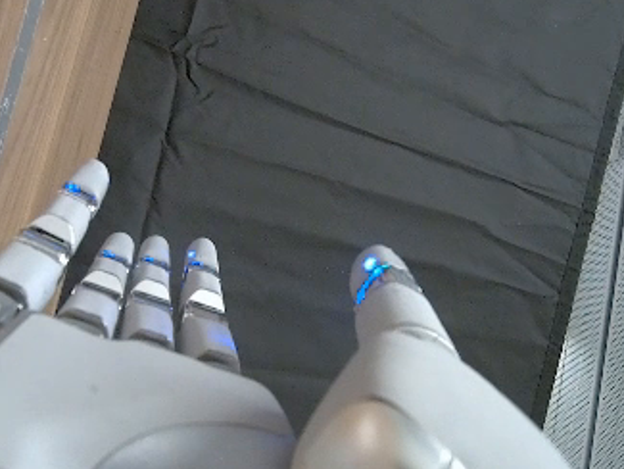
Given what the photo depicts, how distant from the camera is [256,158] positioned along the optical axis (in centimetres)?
64.3

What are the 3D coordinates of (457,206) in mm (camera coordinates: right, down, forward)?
(237, -43, 786)

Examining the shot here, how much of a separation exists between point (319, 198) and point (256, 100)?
0.172 meters

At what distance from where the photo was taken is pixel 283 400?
0.663 metres

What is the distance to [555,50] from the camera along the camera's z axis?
2.795 feet

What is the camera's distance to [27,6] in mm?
217

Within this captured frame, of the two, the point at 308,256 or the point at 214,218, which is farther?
the point at 308,256

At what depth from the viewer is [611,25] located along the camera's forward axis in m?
0.887

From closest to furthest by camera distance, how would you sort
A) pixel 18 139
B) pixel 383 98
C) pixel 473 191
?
pixel 18 139, pixel 383 98, pixel 473 191

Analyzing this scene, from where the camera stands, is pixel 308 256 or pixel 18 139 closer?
pixel 18 139

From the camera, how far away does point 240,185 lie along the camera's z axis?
2.076 ft

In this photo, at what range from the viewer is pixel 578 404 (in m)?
1.594

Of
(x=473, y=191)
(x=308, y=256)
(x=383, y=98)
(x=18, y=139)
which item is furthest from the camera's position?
(x=473, y=191)

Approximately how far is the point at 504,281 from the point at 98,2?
29.41 inches

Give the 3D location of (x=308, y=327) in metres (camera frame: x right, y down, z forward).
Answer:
(-0.011, 0.136, 0.680)

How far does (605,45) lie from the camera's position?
88.4cm

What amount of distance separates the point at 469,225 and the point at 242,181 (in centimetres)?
40.4

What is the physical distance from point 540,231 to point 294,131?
1.571 feet

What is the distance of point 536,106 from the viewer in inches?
33.08

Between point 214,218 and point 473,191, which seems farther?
point 473,191

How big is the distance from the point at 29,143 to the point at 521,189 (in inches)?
31.07

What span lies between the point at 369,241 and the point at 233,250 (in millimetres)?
229

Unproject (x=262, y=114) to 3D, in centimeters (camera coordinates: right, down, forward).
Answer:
(-8.0, -16.9, 64.7)
